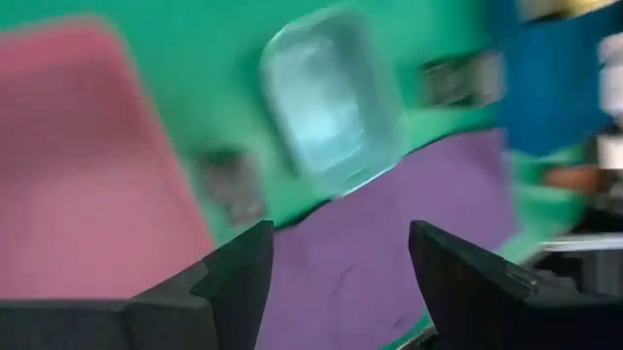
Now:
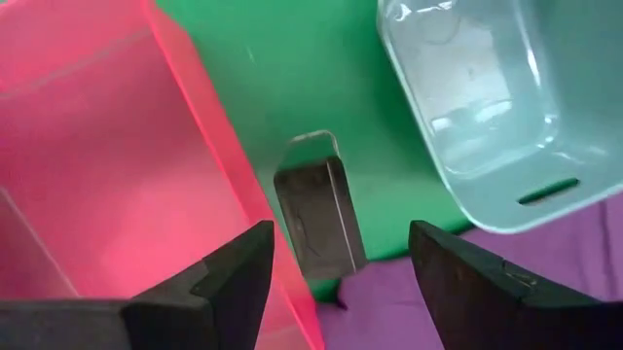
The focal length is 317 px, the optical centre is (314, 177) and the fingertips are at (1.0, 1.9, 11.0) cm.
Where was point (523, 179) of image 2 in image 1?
[348, 169]
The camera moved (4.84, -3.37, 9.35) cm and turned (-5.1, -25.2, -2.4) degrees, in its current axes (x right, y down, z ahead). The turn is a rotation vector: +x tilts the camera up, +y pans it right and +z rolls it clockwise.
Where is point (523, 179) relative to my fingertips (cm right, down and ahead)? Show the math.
In image 1: (348, 169)
Lens distortion: small
Corrected for the turn = (348, 169) rotated by (5.1, 25.2, 2.4) degrees = (509, 141)
Shift in y = 141 − 179 = -38 px
Pixels from centre = 141 − 177 = -36 px
Depth = (focal length × move down − pixels from centre × move ahead) ÷ shift = (317 × (-3.37) − (-36) × 9.35) ÷ (-38) = (-1068.29 − (-336.6)) ÷ (-38) = -731.69 ÷ (-38) = 19.3 cm
Right of the camera ≈ 12.9 cm
Down from the camera ≈ 0.1 cm
From the fingertips = (right, down, depth) − fingertips = (12.9, 0.1, 19.3) − (1.0, 1.9, 11.0) = (11.9, -1.8, 8.3) cm
Between the fingers? no
